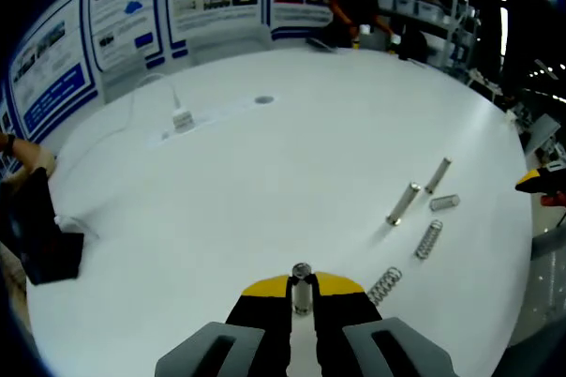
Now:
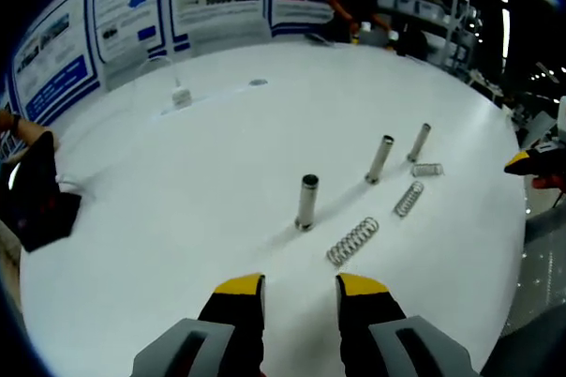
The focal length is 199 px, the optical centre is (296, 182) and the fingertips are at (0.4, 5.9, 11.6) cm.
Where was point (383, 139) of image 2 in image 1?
[410, 184]
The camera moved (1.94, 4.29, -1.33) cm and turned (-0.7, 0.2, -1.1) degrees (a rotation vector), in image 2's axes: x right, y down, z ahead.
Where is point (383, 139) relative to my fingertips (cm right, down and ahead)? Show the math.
In image 1: (410, 184)
Lens distortion: too large to triangulate
Depth by eye: about 17.1 cm
Right of the camera: about 8.2 cm
Down from the camera: about -4.1 cm
Offset = (right, down, depth) - fingertips = (8.2, -4.1, 17.1) - (0.4, 5.9, 11.6) = (7.8, -10.0, 5.5) cm
Between the fingers? no
